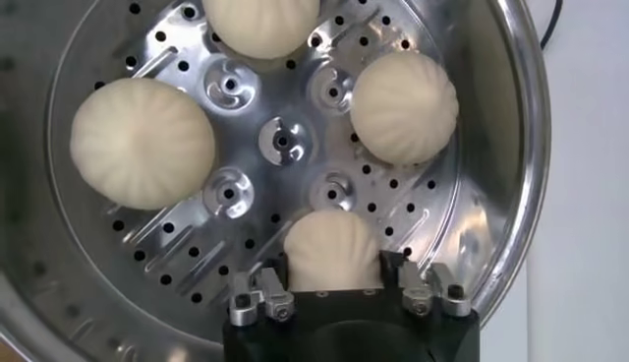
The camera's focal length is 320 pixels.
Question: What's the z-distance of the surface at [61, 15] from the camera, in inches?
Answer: 7.1 in

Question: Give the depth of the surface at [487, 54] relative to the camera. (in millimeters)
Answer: 206 mm

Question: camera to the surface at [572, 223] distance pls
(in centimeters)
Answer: 45.4 cm

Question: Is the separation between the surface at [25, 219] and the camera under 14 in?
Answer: Yes

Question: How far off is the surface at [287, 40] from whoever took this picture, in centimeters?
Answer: 19.1 cm

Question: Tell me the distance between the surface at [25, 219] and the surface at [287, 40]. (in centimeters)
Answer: 17.2 cm

